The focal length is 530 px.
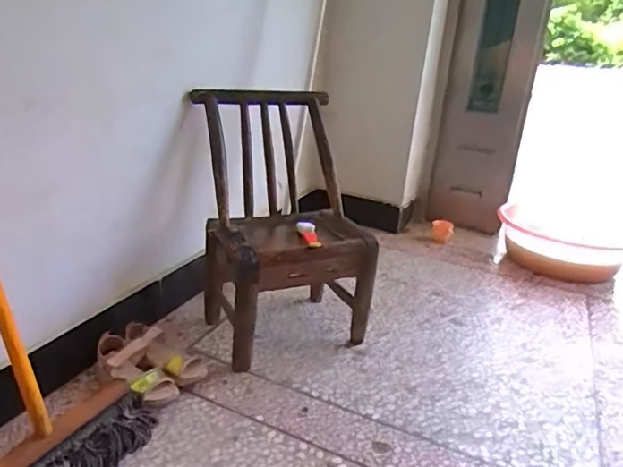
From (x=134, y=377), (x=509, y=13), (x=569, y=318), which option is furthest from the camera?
(x=509, y=13)

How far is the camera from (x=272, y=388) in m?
1.23

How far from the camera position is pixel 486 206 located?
2352mm

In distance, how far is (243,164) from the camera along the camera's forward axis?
1.53 m

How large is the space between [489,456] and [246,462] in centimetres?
49.0

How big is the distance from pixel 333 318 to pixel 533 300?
0.71 metres

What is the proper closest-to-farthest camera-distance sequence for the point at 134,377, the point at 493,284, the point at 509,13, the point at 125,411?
the point at 125,411 < the point at 134,377 < the point at 493,284 < the point at 509,13

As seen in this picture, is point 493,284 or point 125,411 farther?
point 493,284

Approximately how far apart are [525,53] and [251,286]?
1.68 metres

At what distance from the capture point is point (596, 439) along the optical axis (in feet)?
3.87

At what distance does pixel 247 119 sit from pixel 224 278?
47.5cm

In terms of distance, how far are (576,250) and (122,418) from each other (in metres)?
1.67

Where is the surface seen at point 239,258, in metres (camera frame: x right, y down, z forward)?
(-0.167, 0.059, 1.208)

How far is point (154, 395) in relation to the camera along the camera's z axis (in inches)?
44.52

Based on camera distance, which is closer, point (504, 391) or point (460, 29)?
point (504, 391)

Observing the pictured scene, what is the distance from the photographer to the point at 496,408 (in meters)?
1.24

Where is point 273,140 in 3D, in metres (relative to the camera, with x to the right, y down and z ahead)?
(-0.117, -0.286, 1.605)

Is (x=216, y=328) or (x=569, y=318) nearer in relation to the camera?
(x=216, y=328)

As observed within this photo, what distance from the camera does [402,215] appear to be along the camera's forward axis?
2244 millimetres

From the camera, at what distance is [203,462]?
1007mm

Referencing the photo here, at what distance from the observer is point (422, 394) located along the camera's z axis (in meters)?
1.25

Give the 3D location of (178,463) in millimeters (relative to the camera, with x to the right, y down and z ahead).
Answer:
(-256, 443, 998)

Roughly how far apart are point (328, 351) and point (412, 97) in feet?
4.08
